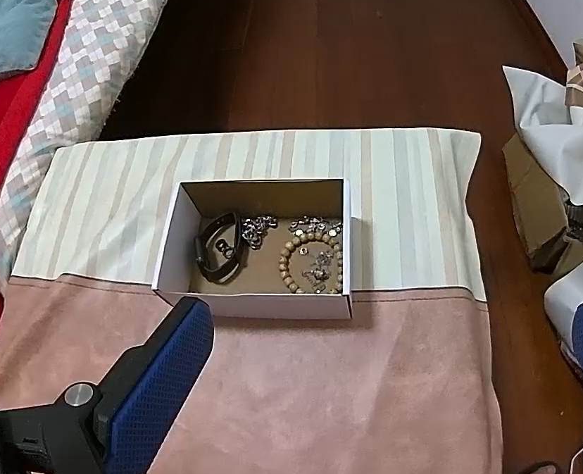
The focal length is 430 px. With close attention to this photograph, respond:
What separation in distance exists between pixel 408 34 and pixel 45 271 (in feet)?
4.122

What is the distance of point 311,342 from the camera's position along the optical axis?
0.421m

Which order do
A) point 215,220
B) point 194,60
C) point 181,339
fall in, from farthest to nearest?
1. point 194,60
2. point 215,220
3. point 181,339

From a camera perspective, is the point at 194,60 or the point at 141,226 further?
the point at 194,60

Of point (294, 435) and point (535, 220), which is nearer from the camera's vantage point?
point (294, 435)

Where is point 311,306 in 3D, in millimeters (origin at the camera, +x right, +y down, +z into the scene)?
(17, 62, 389)

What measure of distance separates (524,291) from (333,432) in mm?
648

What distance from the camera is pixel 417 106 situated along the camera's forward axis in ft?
3.663

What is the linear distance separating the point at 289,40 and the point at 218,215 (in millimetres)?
1042

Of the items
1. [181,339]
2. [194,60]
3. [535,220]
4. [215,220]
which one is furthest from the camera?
[194,60]

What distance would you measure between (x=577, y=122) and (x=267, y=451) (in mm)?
820

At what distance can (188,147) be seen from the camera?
561 millimetres

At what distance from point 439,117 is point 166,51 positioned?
3.191 ft

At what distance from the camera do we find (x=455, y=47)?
1218 mm

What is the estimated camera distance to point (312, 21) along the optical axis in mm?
1369

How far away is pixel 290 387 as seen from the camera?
0.403m

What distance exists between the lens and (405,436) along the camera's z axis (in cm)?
36.2

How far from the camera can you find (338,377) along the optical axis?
40.0 centimetres

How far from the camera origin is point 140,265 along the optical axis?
49.2 cm

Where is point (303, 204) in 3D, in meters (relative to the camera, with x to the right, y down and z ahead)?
(0.012, -0.034, 0.461)

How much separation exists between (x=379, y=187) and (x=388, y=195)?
15 millimetres

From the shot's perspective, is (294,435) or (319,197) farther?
(319,197)

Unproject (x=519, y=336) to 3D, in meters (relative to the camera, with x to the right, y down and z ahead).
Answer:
(0.454, 0.219, 0.790)
